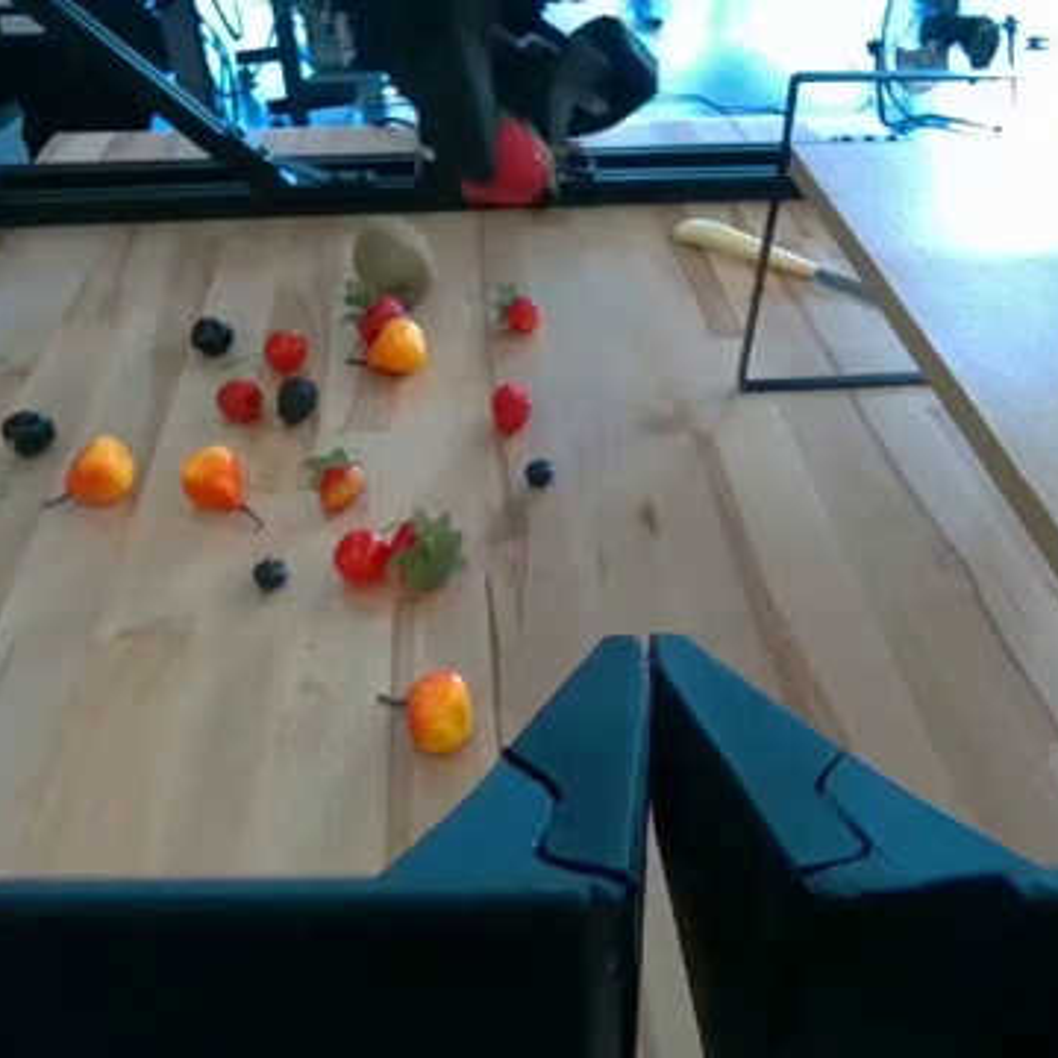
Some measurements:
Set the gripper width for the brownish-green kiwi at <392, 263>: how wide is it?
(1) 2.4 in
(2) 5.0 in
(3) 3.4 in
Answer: 1
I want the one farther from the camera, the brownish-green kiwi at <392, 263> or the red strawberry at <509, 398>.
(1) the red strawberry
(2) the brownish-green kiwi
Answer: 2
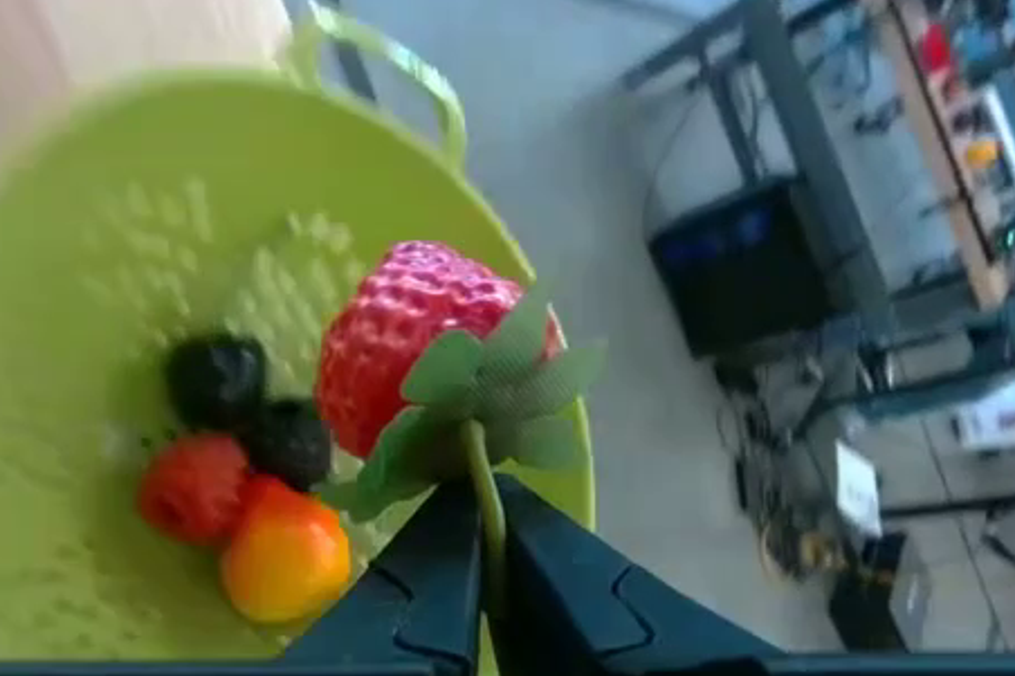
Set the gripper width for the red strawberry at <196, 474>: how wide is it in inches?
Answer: 0.8 in.
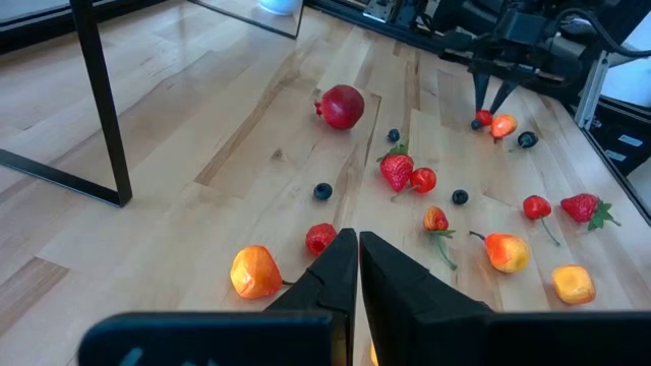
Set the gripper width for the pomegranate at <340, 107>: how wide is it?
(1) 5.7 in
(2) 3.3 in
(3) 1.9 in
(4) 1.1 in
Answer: 3
